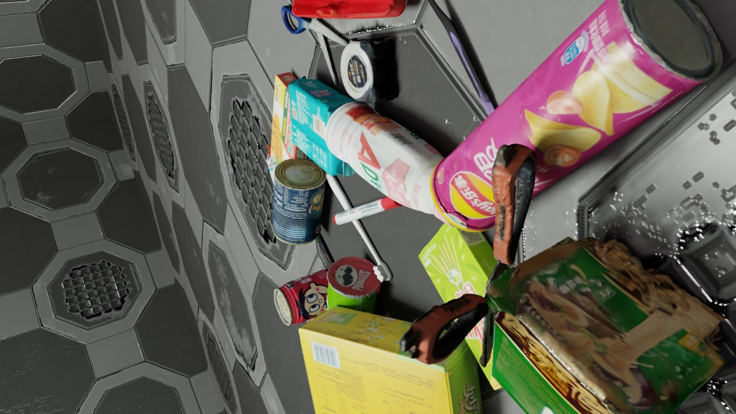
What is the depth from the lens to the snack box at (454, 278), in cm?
50.9
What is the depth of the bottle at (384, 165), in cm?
53.3
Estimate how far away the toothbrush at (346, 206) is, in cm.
70.9
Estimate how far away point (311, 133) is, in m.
0.645
